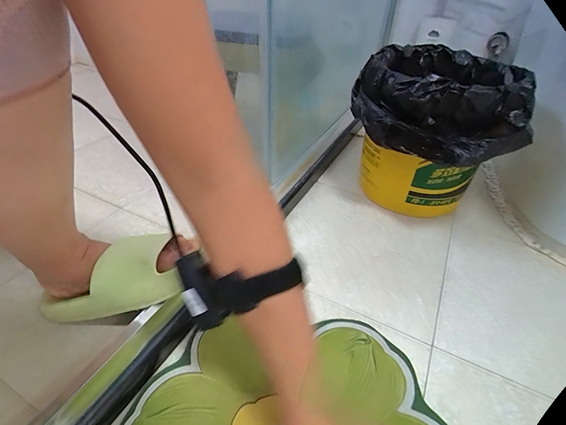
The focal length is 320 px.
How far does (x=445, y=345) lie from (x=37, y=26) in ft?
1.720

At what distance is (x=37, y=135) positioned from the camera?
0.822 feet

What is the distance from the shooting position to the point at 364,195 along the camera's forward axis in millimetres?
703

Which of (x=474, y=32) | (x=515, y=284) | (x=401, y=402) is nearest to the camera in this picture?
(x=401, y=402)

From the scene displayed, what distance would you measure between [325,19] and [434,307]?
83.1 cm

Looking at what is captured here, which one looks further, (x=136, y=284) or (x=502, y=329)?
(x=502, y=329)

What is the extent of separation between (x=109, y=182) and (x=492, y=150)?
721 mm

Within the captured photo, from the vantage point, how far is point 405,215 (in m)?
0.651

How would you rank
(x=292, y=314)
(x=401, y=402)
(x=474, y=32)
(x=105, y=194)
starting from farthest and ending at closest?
(x=474, y=32)
(x=105, y=194)
(x=401, y=402)
(x=292, y=314)

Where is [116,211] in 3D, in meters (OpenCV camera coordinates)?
(-0.326, -0.003, 0.623)

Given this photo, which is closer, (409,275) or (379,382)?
(379,382)

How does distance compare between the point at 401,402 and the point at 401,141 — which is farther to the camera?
the point at 401,141

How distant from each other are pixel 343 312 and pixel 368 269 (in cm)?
10.3

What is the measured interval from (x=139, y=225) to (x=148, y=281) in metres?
0.255

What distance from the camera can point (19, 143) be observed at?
0.244m

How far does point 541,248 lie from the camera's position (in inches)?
22.97

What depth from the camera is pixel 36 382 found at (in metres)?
0.382

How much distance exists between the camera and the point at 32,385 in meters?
0.378

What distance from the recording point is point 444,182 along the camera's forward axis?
594 mm

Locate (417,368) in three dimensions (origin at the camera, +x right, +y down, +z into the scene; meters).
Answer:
(0.172, 0.199, 0.406)

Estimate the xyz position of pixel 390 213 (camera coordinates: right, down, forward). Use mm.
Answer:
(222, 2, 660)

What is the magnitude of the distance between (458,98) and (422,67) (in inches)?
7.16

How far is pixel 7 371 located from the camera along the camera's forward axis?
0.388 m
